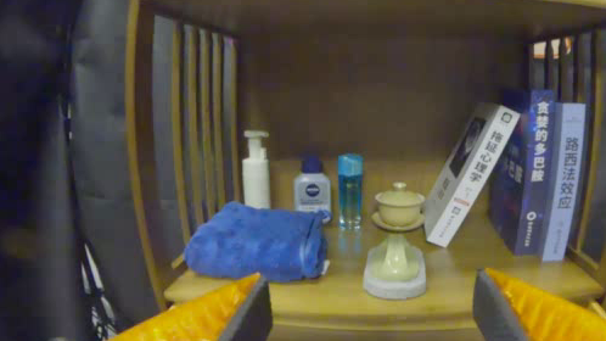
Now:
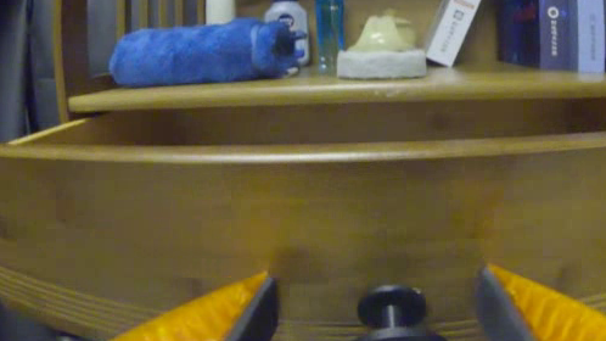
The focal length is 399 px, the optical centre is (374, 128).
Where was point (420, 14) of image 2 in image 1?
[423, 177]
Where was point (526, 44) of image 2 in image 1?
[508, 223]
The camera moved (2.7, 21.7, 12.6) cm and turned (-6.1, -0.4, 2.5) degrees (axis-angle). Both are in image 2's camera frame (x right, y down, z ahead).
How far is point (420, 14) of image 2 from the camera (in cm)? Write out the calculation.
Match in image 1: (423, 177)
Lens distortion: too large to triangulate
Depth by eye ≈ 59.5 cm
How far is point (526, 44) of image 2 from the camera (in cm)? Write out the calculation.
Match in image 1: (508, 223)
Lens distortion: too large to triangulate
Depth by eye ≈ 45.0 cm
